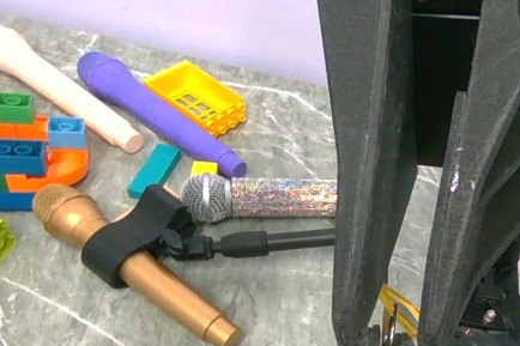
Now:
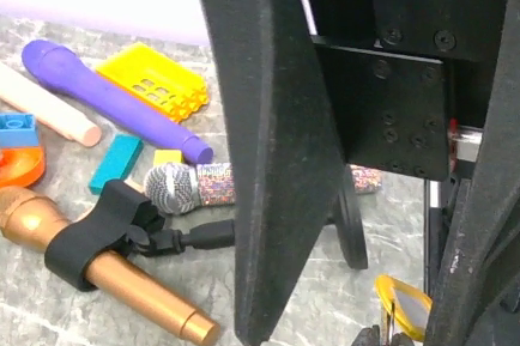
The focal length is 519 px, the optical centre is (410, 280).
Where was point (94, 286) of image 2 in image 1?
[125, 284]
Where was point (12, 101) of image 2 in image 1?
[64, 105]
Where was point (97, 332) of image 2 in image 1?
[123, 328]
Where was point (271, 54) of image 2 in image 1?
moved
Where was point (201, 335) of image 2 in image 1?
[223, 339]
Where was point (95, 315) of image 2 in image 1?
[122, 311]
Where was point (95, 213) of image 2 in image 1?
[133, 215]
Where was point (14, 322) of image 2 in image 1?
[46, 312]
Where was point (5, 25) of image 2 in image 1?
[63, 36]
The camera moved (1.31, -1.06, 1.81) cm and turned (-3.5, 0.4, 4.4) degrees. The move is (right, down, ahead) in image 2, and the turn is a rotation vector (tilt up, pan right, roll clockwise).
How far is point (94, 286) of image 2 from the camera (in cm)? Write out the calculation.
Match in image 1: (125, 284)
Lens distortion: small
Corrected for the turn = (125, 284) rotated by (3.5, -0.4, -4.4) degrees = (120, 274)
Shift in x = 120 - 94 = 26 px
Pixels from centre = 120 - 410 = -290 px
Depth = (focal length * move right - pixels from centre * move ahead) / shift = (519 * 1.31 - (-290) * 1.81) / 26 = (679.89 - (-524.9)) / 26 = 1204.79 / 26 = 46.3 cm
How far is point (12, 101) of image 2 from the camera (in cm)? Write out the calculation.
Match in image 1: (64, 105)
Lens distortion: too large to triangulate
Estimated depth: about 53.0 cm
